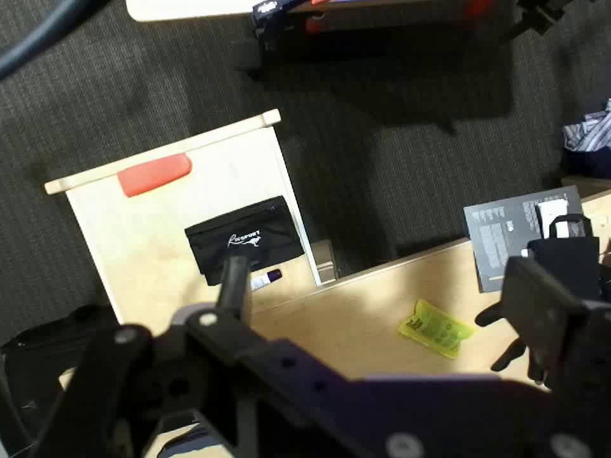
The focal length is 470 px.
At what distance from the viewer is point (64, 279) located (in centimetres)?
151.5

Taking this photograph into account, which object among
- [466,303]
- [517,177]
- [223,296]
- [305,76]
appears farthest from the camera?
[517,177]

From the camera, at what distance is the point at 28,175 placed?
1462 mm

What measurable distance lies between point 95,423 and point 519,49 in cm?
162.3

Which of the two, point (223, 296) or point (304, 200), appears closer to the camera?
point (223, 296)

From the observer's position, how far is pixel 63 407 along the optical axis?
8.4cm

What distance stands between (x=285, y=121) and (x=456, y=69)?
54.2 cm

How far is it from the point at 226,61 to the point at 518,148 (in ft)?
3.124

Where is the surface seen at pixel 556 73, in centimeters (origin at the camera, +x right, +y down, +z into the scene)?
(76.9, -47.8, 145.9)

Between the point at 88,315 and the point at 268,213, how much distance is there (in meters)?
1.083

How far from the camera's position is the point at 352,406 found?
0.079 m

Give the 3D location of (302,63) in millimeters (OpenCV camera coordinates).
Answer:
(-10, -498, 1405)

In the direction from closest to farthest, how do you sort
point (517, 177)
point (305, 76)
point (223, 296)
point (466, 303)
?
point (223, 296) < point (466, 303) < point (305, 76) < point (517, 177)

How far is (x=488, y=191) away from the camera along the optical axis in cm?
153.4

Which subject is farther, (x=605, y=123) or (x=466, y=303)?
(x=605, y=123)

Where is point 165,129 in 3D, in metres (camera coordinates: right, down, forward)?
(-0.436, -0.311, 1.444)

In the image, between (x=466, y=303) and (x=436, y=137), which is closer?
(x=466, y=303)

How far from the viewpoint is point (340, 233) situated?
59.84 inches

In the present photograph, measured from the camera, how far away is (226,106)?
1431mm

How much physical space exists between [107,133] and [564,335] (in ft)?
4.983

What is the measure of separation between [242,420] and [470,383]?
0.157 feet

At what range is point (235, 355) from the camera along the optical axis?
96 mm

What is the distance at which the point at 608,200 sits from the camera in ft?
2.335
